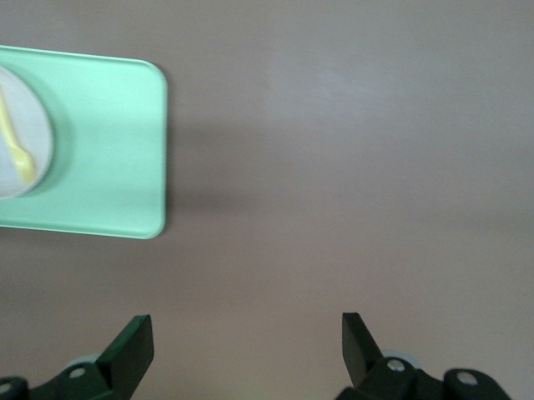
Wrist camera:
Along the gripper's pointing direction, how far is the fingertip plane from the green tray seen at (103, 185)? Approx. 34.2 centimetres.
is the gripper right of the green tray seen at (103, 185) Yes.
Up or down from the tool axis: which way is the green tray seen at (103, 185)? Up.
